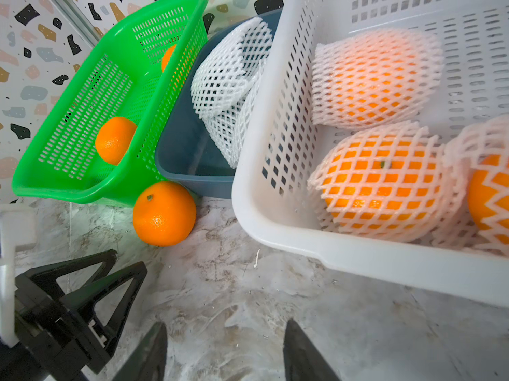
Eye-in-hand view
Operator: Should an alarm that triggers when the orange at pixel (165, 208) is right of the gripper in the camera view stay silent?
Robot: yes
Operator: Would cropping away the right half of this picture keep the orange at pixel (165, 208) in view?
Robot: yes
